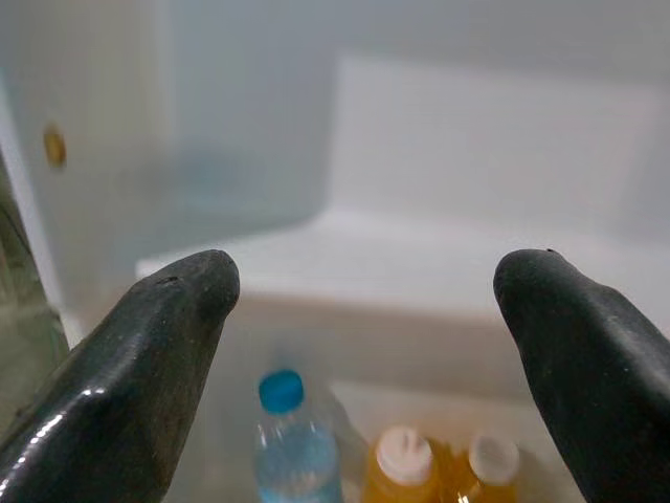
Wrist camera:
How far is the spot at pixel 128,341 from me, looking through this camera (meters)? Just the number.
0.06
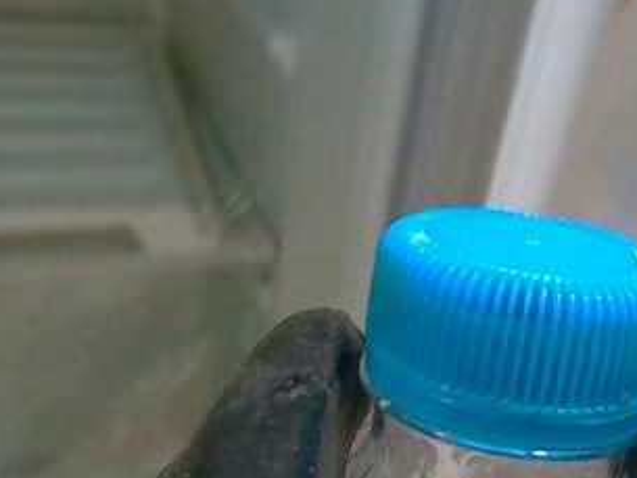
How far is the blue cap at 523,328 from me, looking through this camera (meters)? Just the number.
0.07
